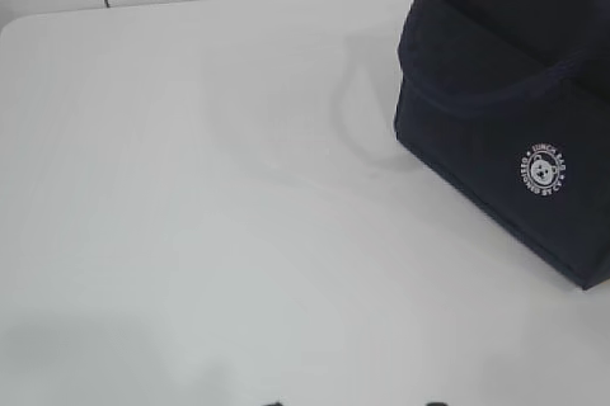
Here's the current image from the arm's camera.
<question>If I poke the logo near column 543, row 164 on its left side, will it slide toward the centre of the photo?</question>
<answer>No</answer>
<question>If this photo were flipped upside down, would the handle near column 603, row 26 appear above the logo near column 543, row 164?</question>
<answer>No</answer>
